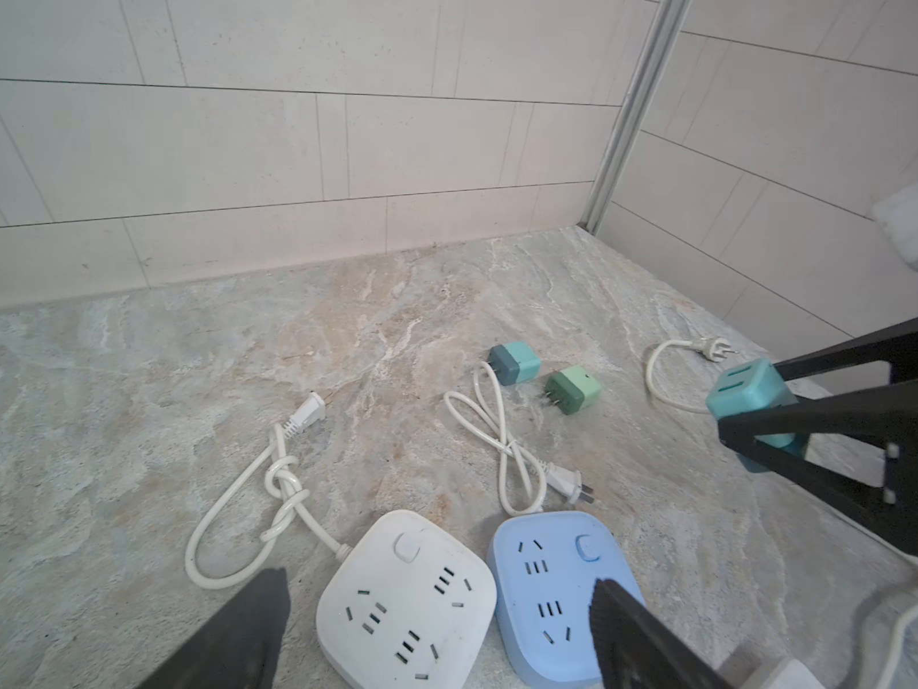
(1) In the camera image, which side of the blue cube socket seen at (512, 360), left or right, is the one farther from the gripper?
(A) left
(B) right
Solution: B
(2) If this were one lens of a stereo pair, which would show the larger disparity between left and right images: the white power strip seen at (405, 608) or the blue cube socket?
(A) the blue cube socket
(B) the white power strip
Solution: B
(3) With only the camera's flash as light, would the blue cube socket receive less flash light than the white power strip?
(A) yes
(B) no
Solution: A
